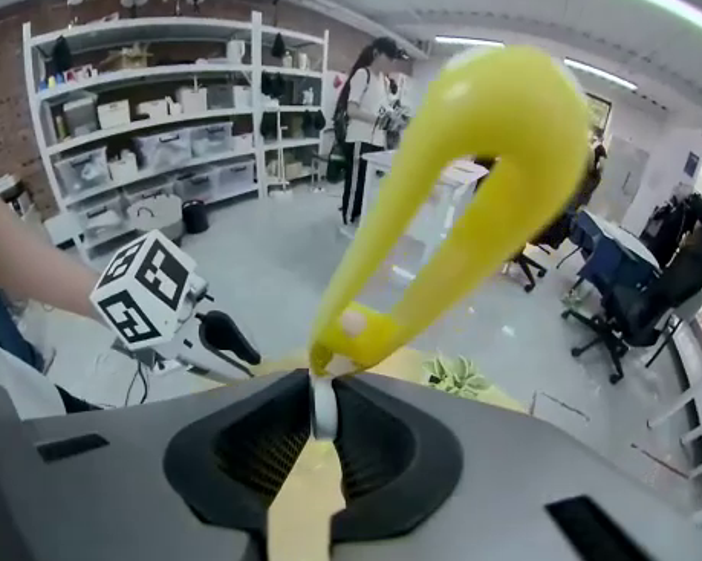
What's the distance from my viewpoint to the spot at 378,304? Give it in feet. Round it.
Answer: 5 ft
Identify the one closer to the camera: the spot at 471,344 or the spot at 297,278.
Answer: the spot at 471,344
Which is at a greater distance from the camera, the spot at 132,217 or the spot at 302,38?
Answer: the spot at 302,38
How much distance separates the camera from the spot at 268,280? Give it in feet. Round it.
Answer: 5 ft
please estimate depth for the spot at 133,162
Give it in feet. Round it.
Answer: 4 ft
